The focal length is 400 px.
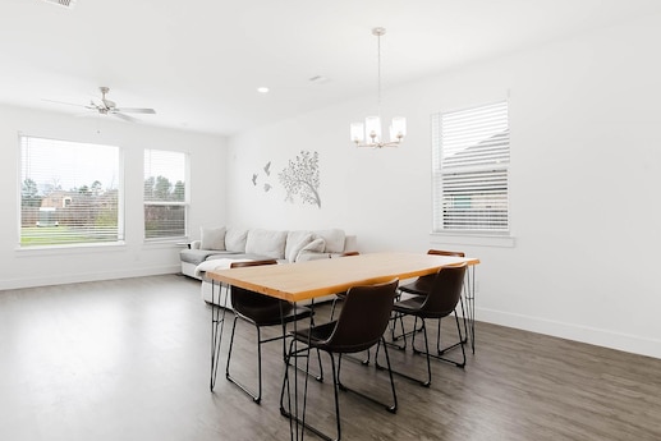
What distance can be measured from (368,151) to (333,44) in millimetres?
1919

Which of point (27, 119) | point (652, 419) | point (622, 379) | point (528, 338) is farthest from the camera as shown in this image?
point (27, 119)

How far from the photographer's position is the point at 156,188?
25.1 feet

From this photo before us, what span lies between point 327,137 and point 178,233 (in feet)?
12.8

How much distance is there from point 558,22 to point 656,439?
10.3 feet

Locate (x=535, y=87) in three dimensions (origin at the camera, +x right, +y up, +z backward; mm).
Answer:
(2040, 1332, -3927)

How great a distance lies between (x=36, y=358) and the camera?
3334mm

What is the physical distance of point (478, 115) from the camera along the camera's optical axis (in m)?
4.42

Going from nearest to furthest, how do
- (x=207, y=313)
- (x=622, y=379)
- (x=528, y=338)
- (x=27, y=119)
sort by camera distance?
(x=622, y=379)
(x=528, y=338)
(x=207, y=313)
(x=27, y=119)

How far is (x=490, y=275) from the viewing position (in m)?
4.30

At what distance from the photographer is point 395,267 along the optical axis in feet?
9.60

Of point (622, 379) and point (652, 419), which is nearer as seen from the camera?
point (652, 419)

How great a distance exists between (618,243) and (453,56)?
2365 mm

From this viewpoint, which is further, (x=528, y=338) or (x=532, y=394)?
(x=528, y=338)

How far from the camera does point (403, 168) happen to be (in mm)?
5042

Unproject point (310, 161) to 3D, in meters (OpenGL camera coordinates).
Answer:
(-0.34, 0.96, -6.41)

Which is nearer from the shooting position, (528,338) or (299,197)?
(528,338)

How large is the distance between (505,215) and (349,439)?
9.79ft

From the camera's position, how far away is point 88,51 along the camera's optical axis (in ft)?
12.7

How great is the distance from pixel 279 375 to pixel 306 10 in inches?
112

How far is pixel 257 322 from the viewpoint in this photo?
2663 millimetres

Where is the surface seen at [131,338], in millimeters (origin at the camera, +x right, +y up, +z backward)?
(-1934, -1134, -3864)

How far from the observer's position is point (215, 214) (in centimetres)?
842
